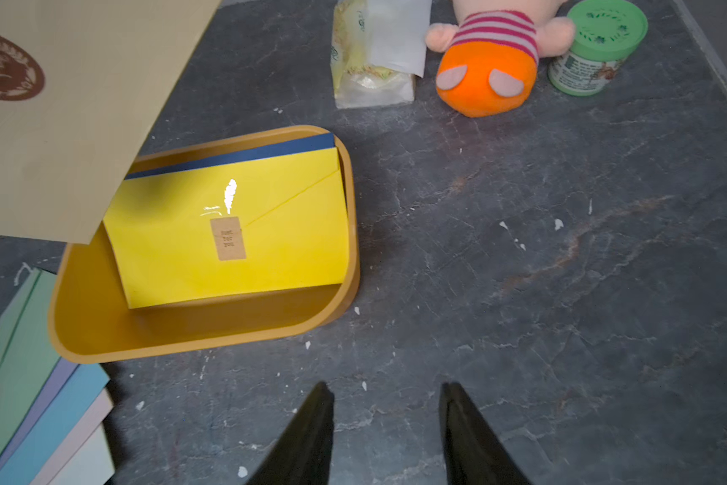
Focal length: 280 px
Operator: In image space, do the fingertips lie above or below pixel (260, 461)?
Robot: above
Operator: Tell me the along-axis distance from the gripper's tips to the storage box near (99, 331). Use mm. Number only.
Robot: 112
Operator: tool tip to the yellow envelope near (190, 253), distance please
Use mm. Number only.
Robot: 235
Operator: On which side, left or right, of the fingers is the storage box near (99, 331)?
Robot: left
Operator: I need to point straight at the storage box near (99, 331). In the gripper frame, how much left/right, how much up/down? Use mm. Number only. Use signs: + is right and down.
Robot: -243, 86
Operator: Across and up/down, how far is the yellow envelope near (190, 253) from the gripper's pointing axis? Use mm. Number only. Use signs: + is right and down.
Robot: -177, 39
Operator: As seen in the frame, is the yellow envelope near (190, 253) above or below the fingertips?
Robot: above
